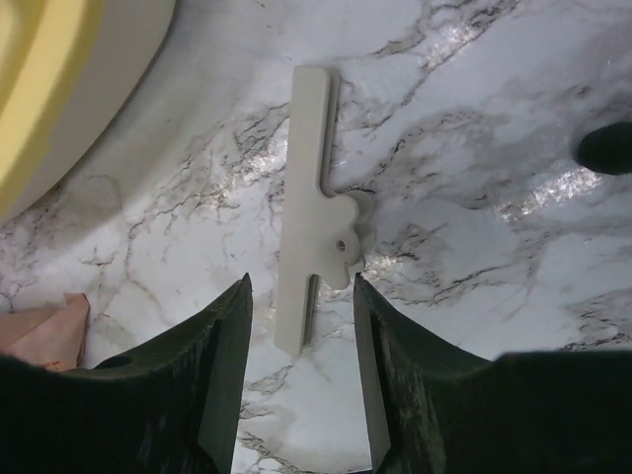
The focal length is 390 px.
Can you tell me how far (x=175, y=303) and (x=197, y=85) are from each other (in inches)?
5.17

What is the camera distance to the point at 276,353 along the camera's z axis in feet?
0.760

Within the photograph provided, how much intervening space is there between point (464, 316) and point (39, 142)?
194 millimetres

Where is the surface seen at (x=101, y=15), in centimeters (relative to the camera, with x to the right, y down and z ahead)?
(-6.6, -6.8, 11.7)

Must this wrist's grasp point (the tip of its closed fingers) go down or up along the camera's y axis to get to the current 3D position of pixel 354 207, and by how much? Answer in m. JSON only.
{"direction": "up", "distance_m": 0.033}

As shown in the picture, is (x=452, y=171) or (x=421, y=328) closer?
(x=421, y=328)

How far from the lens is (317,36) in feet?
0.563

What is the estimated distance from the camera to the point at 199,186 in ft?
0.697

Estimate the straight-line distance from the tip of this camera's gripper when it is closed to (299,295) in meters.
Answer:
0.056

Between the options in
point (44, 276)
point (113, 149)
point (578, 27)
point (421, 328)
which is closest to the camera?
point (421, 328)

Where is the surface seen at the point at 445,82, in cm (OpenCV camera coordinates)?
(5.3, -6.6, 16.2)

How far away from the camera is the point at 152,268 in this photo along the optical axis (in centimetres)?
24.0

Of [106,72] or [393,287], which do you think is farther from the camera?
[393,287]

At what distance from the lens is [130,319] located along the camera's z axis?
26.0cm

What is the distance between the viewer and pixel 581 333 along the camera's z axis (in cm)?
17.6

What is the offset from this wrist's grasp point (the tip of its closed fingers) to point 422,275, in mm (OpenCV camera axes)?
(57, -2, 41)

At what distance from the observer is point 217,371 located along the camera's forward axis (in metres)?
0.099

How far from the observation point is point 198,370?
84mm

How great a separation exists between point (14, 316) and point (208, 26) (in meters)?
0.245

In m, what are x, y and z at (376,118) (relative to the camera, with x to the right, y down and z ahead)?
(0.026, -0.054, 0.175)

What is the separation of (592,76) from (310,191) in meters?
0.121

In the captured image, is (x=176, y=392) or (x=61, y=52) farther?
(x=61, y=52)

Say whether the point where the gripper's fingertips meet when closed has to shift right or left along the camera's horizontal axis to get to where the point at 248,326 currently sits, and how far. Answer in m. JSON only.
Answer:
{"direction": "left", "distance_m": 0.020}

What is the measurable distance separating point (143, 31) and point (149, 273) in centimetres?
13.9

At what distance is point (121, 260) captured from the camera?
0.807ft

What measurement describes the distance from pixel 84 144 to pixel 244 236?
0.097 meters

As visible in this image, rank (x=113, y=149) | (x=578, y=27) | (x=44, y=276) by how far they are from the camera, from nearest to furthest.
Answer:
(x=578, y=27), (x=113, y=149), (x=44, y=276)
